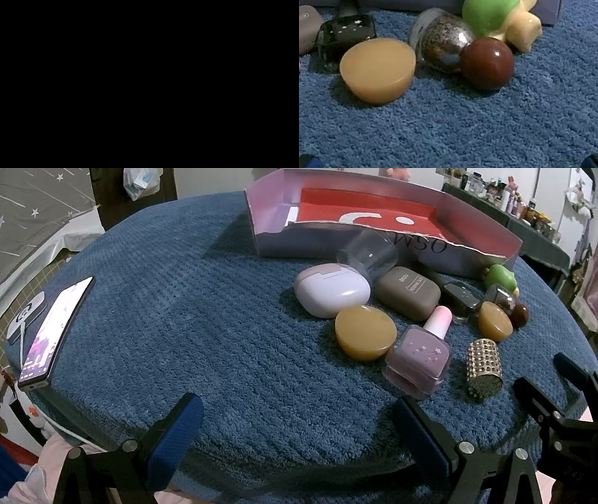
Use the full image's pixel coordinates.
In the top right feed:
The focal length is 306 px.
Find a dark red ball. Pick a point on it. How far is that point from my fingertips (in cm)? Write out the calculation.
Where the fingertips would meet: pixel (454, 155), depth ≈ 12.9 cm
Dark red ball: pixel (486, 64), depth ≈ 14.4 cm
Ahead = object depth - fingertip depth = 14.4 - 12.9 = 1.5 cm
Right of the fingertips ≈ 1.5 cm
Down from the fingertips ≈ -4.0 cm
Distance = sqrt(ahead^2 + right^2 + down^2) = sqrt(1.5^2 + 1.5^2 + (-4.0)^2) = 4.5 cm
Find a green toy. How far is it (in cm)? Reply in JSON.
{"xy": [498, 12], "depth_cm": 16.6}
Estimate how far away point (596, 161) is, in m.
0.098
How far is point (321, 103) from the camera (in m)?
0.146
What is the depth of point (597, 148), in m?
0.120
